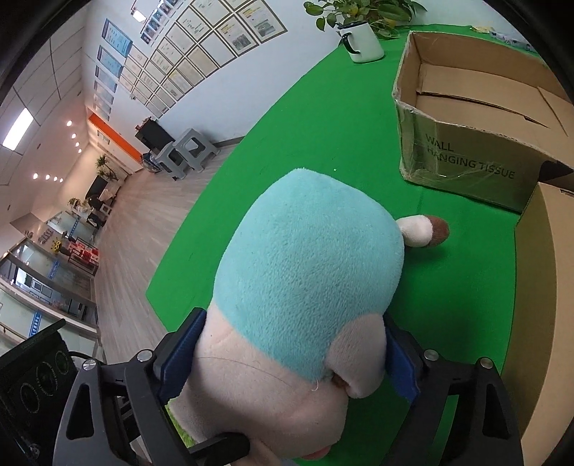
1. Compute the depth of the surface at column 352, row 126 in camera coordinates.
0.261 m
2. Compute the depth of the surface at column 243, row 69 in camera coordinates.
1.365 m
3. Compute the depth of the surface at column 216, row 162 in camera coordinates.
2.419 m
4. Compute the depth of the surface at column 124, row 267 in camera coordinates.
2.740 m
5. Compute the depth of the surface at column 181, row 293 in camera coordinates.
0.280 m
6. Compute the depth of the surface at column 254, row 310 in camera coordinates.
0.089 m
